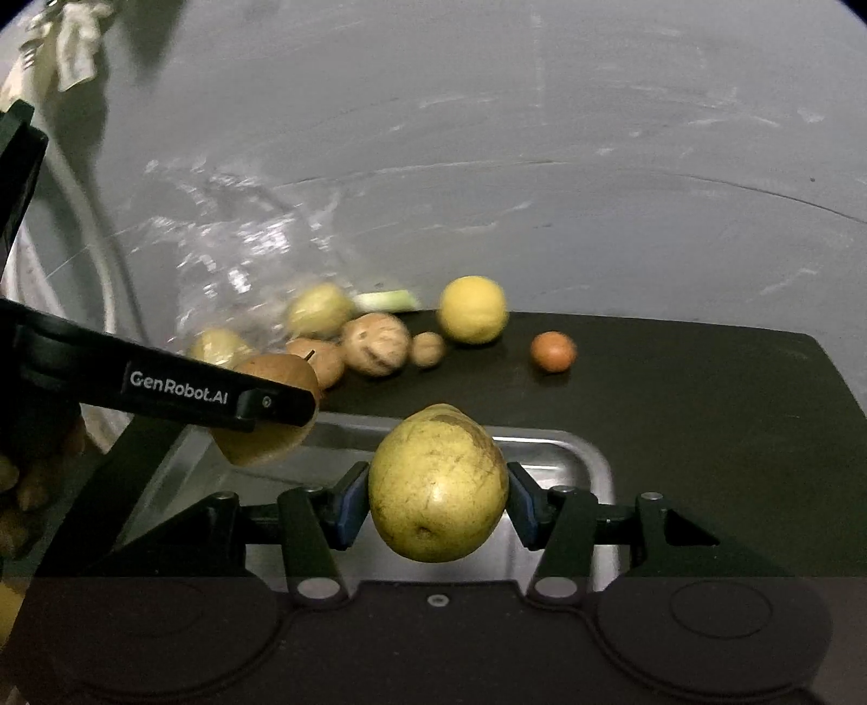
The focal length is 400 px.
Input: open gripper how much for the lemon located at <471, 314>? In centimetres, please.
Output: 6 cm.
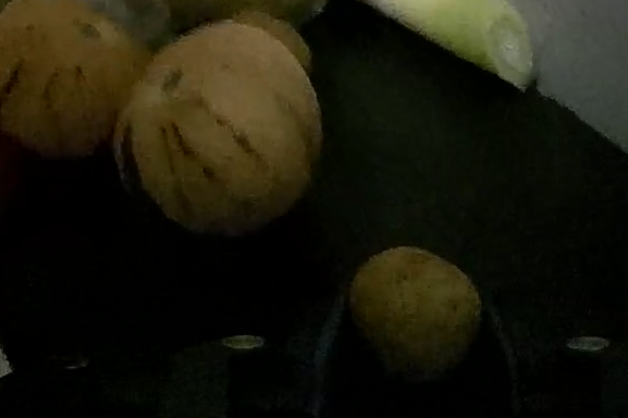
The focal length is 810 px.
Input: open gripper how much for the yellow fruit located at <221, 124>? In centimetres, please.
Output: 4 cm.
